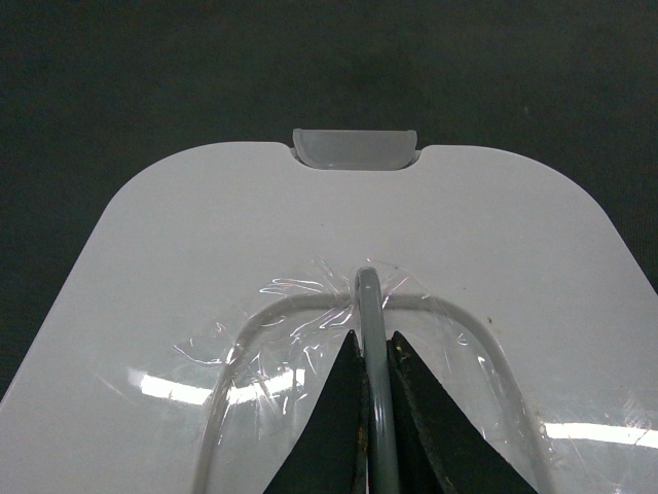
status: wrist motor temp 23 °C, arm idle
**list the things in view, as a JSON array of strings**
["white panel with rounded corners", "grey tab", "clear plastic film", "grey rod-like piece", "dark gripper fingers", "dark background surface"]

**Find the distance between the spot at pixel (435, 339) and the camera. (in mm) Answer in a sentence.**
That's 134 millimetres.

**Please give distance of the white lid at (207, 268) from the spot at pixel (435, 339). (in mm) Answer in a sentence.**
My estimate is 85 millimetres.

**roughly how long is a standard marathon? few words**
About 42.2 km

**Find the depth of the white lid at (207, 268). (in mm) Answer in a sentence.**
I'd say 153 millimetres.

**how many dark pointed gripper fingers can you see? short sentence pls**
There are two dark gripper fingers.

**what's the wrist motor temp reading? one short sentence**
The wrist motor temp is 23 °C.

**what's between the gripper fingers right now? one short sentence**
A thin grey rod-like piece is between the fingers.

